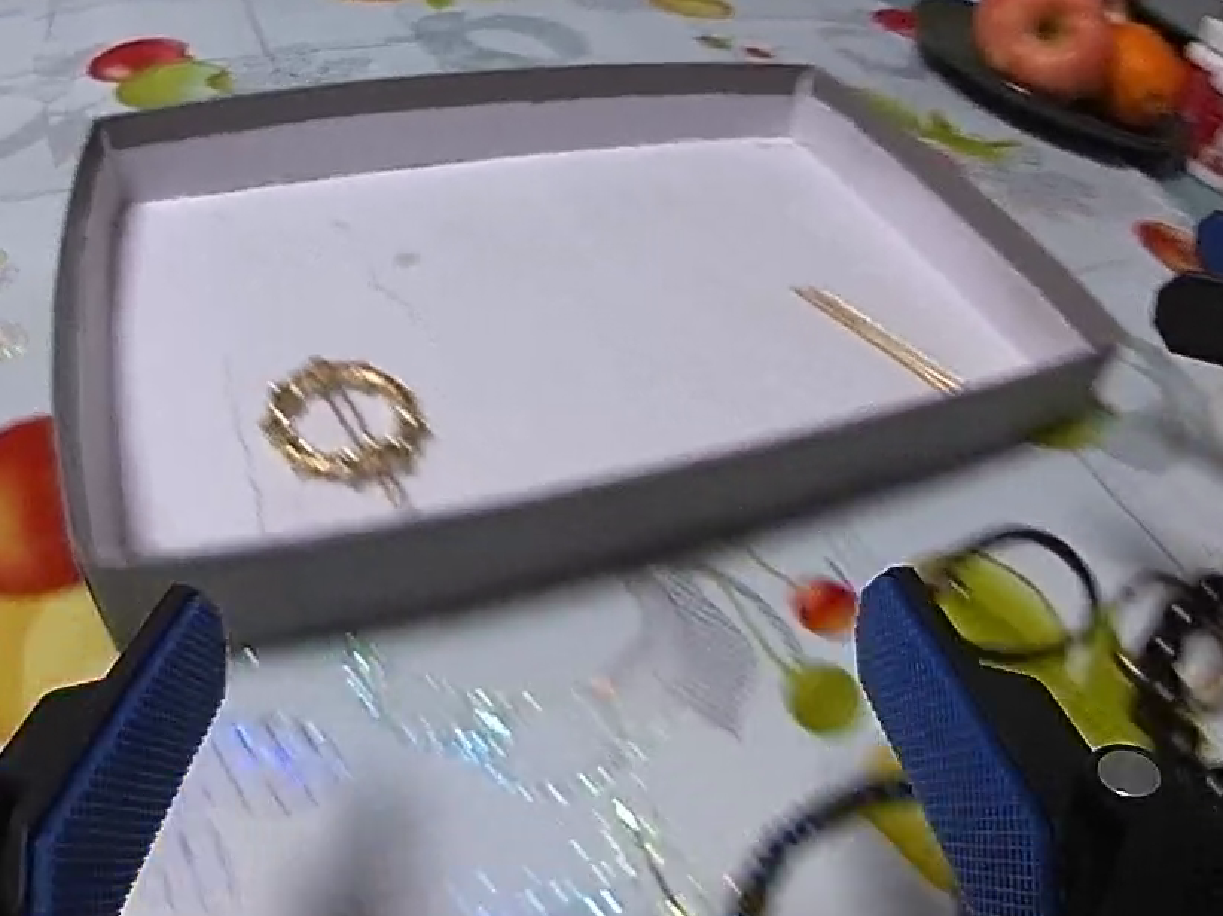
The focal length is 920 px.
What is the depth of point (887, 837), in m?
0.161
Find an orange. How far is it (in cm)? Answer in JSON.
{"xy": [1143, 81], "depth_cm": 45.9}
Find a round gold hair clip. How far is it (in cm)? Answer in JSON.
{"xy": [375, 457], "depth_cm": 22.4}
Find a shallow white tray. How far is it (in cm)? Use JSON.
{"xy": [573, 262], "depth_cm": 30.3}
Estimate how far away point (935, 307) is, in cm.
31.1
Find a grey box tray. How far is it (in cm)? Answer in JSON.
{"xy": [415, 564], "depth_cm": 17.8}
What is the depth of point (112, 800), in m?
0.076
